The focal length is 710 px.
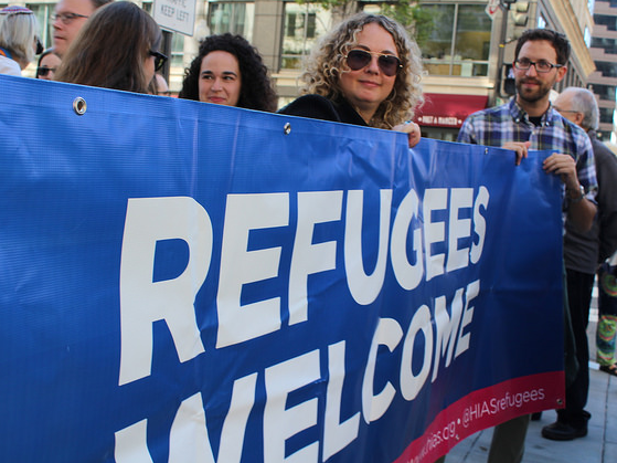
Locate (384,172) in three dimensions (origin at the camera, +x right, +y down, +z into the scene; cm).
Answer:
(22, -17, 205)

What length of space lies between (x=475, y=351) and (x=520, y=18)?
11110 millimetres

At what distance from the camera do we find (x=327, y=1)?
66.5ft

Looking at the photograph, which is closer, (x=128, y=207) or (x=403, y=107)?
(x=128, y=207)

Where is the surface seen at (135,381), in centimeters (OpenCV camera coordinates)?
(-29, 25, 119)

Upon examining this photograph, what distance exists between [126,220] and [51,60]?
126 inches

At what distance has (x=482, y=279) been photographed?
2.86 m

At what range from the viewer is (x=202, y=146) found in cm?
133

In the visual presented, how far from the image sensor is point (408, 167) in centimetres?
222

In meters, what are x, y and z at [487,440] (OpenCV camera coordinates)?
(1.03, 1.21, 4.12)

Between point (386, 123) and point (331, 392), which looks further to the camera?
point (386, 123)

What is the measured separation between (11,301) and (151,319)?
0.93 ft

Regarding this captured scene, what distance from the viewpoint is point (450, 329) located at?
8.51 feet

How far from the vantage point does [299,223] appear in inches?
63.8

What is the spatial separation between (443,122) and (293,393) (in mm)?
20569

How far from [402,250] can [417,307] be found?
24 cm

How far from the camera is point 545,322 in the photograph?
124 inches

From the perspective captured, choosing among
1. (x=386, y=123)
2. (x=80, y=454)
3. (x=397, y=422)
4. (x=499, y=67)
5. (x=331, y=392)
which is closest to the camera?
(x=80, y=454)

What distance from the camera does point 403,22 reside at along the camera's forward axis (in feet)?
66.4

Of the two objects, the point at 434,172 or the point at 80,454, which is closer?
the point at 80,454

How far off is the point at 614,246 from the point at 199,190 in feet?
11.9

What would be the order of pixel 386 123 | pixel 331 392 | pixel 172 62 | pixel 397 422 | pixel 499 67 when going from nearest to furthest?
pixel 331 392
pixel 397 422
pixel 386 123
pixel 499 67
pixel 172 62

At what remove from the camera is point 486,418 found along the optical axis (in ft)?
9.53
